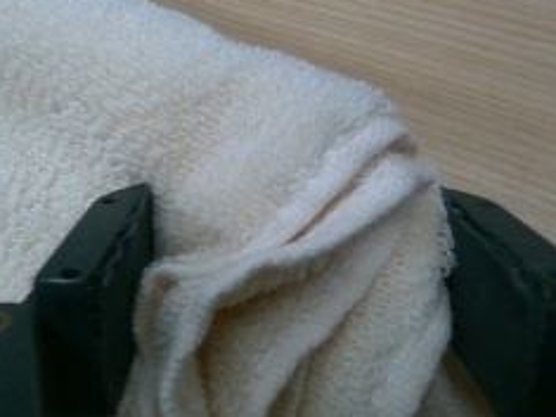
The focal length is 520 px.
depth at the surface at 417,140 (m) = 0.124
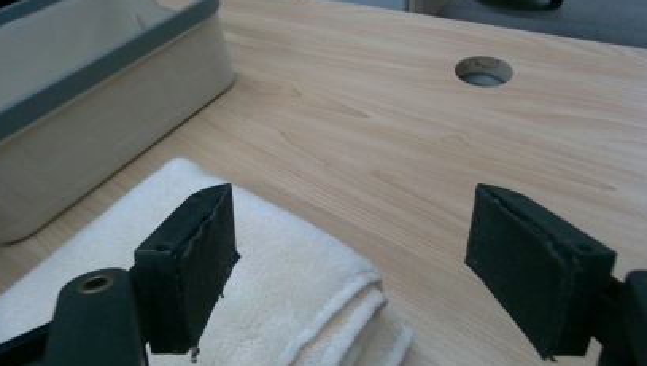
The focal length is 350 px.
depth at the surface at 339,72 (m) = 0.343
